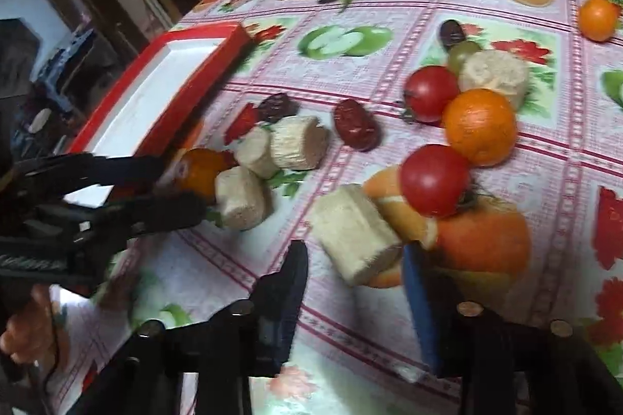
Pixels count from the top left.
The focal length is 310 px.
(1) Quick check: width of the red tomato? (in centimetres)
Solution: Roughly 3.0 centimetres
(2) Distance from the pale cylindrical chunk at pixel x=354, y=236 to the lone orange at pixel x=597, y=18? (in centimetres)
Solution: Roughly 21.4 centimetres
